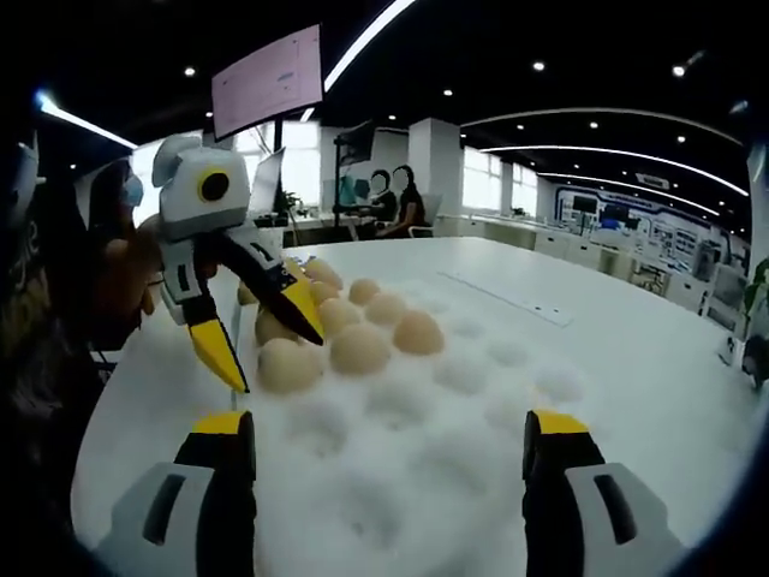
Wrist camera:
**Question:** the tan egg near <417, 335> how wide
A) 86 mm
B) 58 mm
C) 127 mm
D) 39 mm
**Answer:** D) 39 mm

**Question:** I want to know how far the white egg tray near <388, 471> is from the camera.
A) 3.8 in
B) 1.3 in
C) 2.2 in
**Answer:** A) 3.8 in

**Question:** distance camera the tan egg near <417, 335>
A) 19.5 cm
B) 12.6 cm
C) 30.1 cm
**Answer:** A) 19.5 cm

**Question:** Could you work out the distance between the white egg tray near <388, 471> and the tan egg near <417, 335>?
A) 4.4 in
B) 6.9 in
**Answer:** A) 4.4 in

